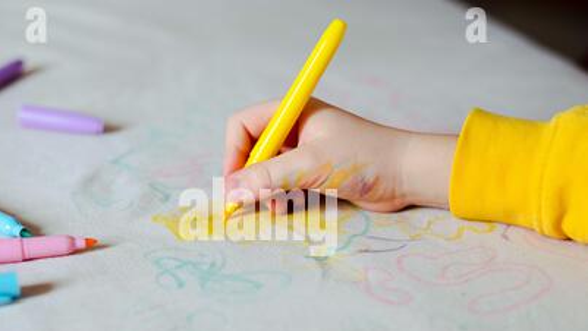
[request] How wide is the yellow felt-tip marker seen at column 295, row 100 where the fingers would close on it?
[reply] 1.1 cm
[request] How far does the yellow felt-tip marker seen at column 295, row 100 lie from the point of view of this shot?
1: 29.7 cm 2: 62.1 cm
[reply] 2
